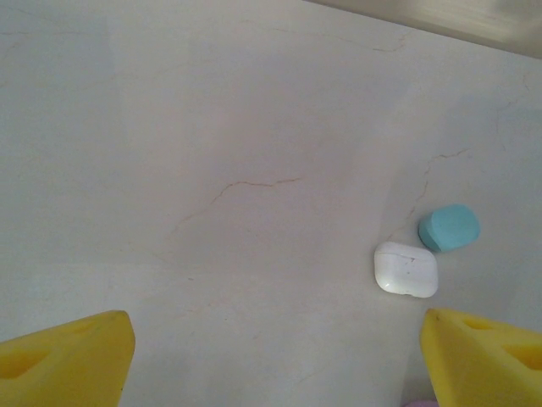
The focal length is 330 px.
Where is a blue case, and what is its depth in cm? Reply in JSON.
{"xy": [449, 227], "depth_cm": 31.3}
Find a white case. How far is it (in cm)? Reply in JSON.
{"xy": [406, 270], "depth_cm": 28.4}
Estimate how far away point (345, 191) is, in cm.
33.0
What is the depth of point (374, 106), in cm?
39.7
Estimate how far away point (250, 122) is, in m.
0.34
